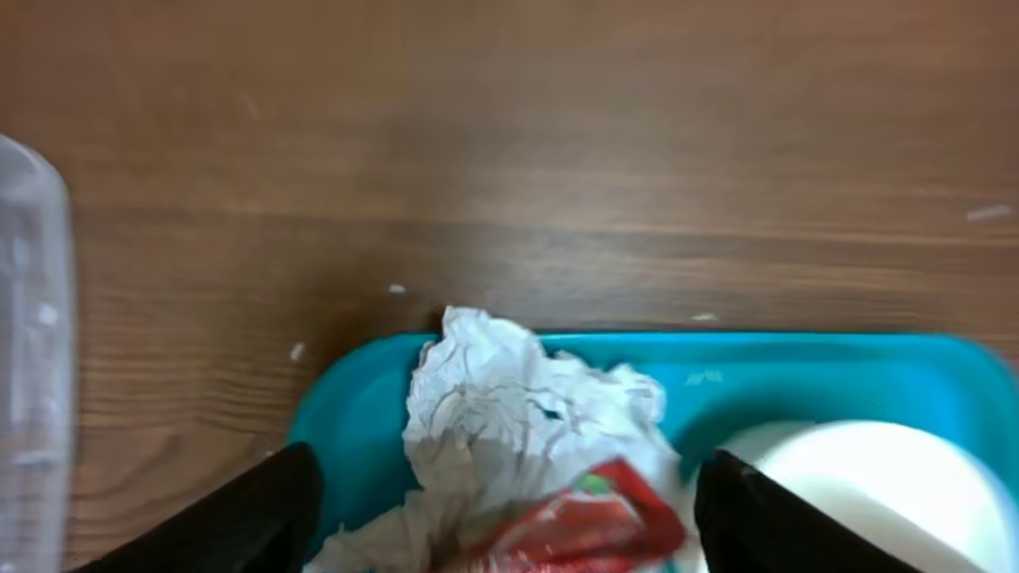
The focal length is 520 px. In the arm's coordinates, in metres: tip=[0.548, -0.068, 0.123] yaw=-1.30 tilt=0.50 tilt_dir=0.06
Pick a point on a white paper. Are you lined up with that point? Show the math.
White paper: pixel (526, 416)
Spot straight below the gripper: (478, 384)
Error right in the image ≈ 0.019 m
Error up in the image ≈ -0.013 m
Image right, in the arm's axes = (cos(yaw), sin(yaw)) = (cos(-1.30), sin(-1.30)) = (0.267, -0.964)
Image up, in the arm's axes = (-sin(yaw), cos(yaw)) = (0.964, 0.267)
Move = error right × image right + error up × image up = 0.019 × (0.267, -0.964) + (-0.013) × (0.964, 0.267) = (-0.007, -0.022) m
New position = tip + move = (0.548, -0.068) + (-0.007, -0.022) = (0.541, -0.090) m
Length of the move = √((-0.007)² + (-0.022)²) = 0.023 m
Lined up (within 0.02 m)? 0.023 ≥ 0.02, so no
